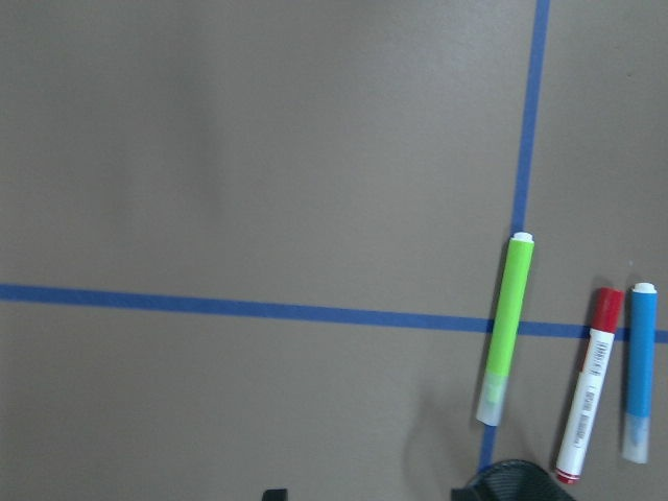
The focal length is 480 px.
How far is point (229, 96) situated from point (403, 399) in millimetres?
229

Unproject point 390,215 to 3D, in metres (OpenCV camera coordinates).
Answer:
(0.038, -0.025, 0.321)

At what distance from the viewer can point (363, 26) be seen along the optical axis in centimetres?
30.8

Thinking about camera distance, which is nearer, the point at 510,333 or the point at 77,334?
the point at 77,334

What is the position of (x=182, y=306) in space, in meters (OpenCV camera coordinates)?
(-0.095, 0.034, 0.303)

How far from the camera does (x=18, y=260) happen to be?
284 mm

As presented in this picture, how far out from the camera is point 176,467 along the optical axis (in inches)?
12.18

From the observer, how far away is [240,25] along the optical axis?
0.296m

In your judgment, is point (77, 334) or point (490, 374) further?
point (490, 374)

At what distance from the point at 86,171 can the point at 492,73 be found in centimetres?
26.6

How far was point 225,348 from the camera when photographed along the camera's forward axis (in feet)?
1.014

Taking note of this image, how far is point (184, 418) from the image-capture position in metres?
0.308

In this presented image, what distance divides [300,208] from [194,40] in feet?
0.390

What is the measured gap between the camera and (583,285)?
0.351 metres

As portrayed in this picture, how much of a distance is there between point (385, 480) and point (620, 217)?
0.252 meters

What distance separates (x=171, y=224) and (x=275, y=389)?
12.4 centimetres

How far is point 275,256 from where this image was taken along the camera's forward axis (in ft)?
1.017

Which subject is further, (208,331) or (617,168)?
(617,168)

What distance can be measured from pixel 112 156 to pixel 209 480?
0.213 m

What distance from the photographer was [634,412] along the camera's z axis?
1.172 feet

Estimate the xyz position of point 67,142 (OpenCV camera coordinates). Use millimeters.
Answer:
(-156, -65, 284)
